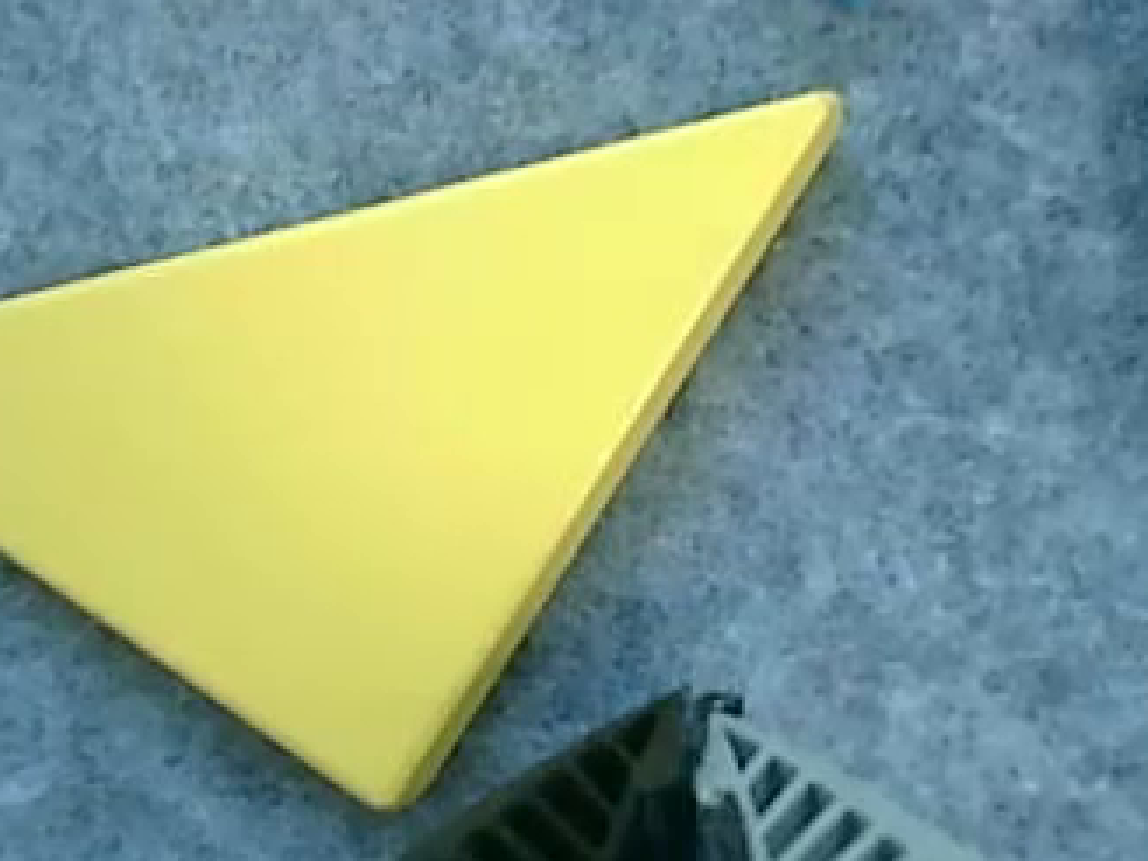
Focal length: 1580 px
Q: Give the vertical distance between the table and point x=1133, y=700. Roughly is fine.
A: about 0 centimetres
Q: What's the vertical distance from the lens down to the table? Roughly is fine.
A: about 13 centimetres
